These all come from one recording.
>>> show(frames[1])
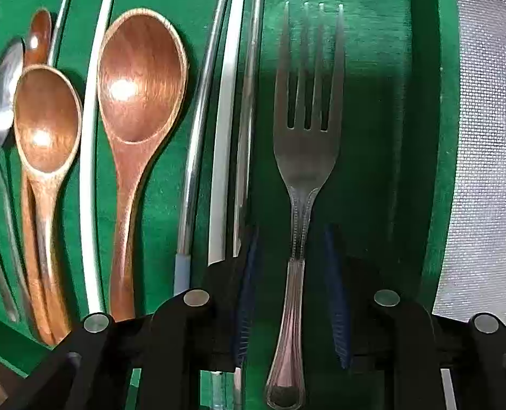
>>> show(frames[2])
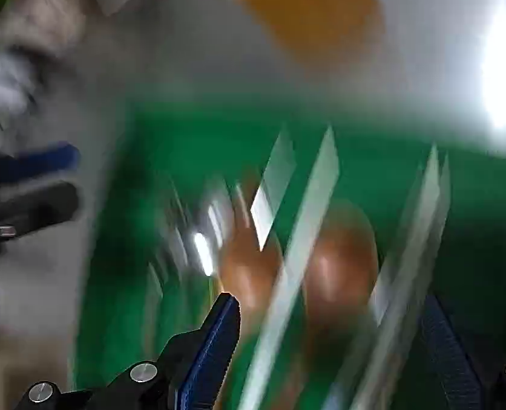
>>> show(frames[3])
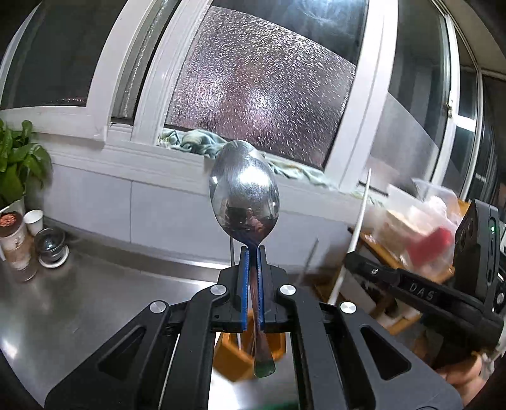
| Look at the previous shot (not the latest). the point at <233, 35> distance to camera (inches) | 12.0 |
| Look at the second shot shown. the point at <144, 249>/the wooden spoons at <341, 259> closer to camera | wooden spoons at <341, 259> |
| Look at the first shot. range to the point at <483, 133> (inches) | 4.5 |
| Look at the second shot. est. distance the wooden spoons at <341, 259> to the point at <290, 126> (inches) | 3.5 |
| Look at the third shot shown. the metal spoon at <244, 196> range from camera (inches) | 4.4 |
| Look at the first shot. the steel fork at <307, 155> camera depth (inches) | 4.6 |
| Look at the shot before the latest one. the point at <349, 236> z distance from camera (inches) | 7.6 |
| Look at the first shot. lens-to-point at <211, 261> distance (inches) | 5.3 |
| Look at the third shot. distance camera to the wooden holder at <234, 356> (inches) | 6.6 |
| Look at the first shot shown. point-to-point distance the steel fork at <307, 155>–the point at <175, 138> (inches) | 2.1 |
